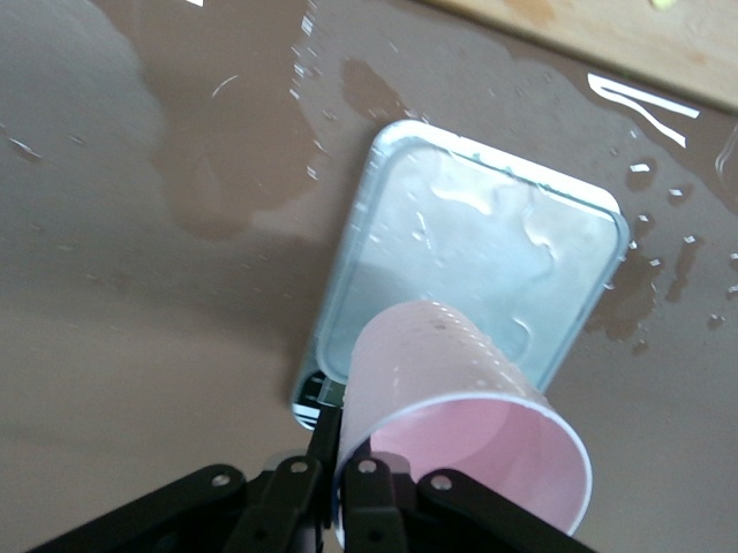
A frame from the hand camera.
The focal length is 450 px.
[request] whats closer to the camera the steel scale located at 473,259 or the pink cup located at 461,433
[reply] pink cup
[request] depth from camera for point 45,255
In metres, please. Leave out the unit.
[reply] 0.263
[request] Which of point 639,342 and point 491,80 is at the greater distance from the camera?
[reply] point 639,342
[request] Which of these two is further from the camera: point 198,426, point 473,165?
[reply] point 198,426
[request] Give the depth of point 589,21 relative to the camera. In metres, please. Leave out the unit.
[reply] 0.219
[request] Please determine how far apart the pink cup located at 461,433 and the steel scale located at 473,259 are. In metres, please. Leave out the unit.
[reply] 0.092
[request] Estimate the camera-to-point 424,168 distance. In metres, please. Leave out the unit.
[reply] 0.218
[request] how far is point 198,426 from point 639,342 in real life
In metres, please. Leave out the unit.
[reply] 0.316
